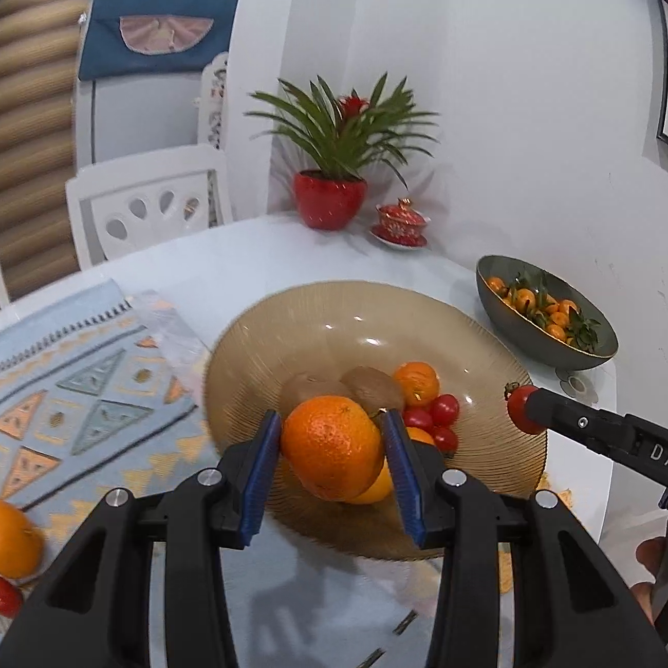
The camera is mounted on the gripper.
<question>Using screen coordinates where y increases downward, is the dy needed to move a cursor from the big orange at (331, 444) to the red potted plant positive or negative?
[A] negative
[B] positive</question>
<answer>[A] negative</answer>
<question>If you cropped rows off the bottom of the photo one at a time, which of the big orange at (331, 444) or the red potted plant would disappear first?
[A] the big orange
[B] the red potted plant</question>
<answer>[A] the big orange</answer>
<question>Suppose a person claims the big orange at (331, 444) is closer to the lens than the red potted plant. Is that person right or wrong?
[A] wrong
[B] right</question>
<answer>[B] right</answer>
